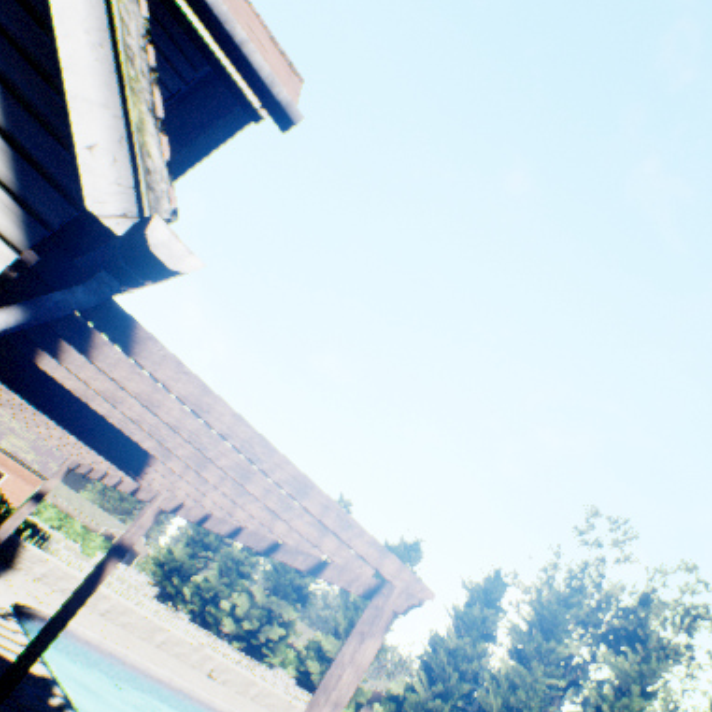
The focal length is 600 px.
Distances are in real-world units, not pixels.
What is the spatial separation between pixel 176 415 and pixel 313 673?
118 ft

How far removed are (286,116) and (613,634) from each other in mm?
46834

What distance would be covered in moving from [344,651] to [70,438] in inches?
253

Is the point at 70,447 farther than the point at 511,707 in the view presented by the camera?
No

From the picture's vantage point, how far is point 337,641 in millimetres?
34724

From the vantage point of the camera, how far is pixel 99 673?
17.1 m

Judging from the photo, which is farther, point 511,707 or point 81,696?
point 511,707

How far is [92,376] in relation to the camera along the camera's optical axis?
4786 millimetres

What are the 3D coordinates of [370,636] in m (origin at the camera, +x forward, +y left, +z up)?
(4.12, -0.13, -2.00)

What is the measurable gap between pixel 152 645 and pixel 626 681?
1997 cm

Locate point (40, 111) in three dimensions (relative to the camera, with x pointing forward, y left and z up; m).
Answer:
(3.03, 1.36, 1.06)

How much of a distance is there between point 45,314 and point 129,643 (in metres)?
20.1

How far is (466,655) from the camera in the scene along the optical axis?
107ft

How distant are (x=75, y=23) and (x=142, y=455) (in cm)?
461

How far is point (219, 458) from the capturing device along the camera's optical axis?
4.45 meters

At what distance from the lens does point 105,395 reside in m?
4.83

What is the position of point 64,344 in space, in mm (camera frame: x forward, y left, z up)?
(4694, 2029, 45)

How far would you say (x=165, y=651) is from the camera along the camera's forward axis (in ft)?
75.5

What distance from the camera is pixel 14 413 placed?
1097cm

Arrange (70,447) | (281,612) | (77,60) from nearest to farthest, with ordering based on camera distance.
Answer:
(77,60) → (70,447) → (281,612)

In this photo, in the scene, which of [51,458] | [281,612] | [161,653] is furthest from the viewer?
[51,458]

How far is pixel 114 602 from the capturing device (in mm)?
22137

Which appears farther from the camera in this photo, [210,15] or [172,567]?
[172,567]
